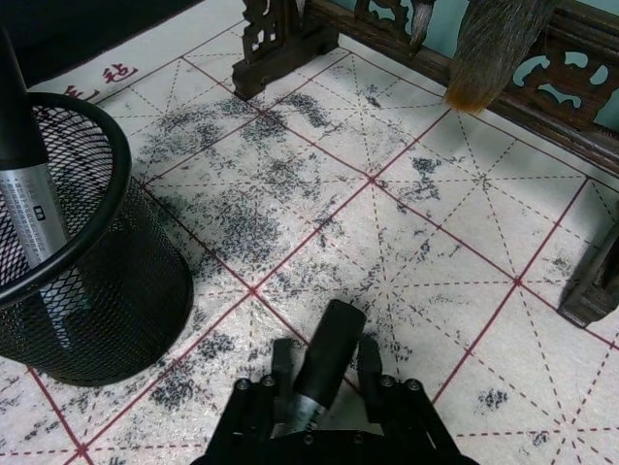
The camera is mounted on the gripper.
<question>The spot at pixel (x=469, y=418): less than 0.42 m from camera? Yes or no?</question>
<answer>Yes.</answer>
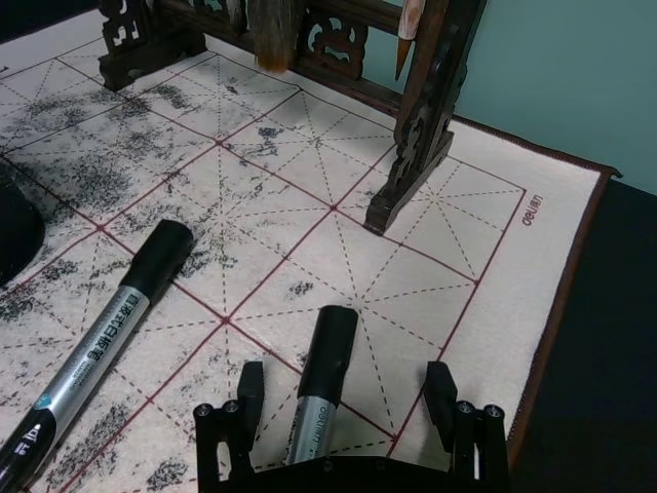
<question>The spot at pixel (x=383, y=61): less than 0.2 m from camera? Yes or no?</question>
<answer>No.</answer>
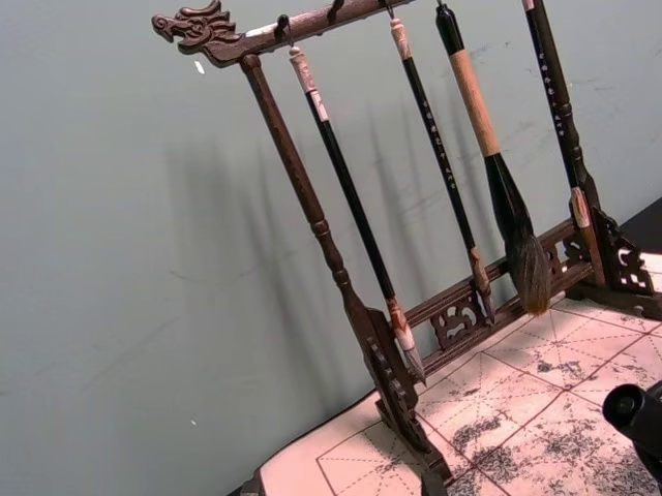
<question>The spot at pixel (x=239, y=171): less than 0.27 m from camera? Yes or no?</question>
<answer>No.</answer>
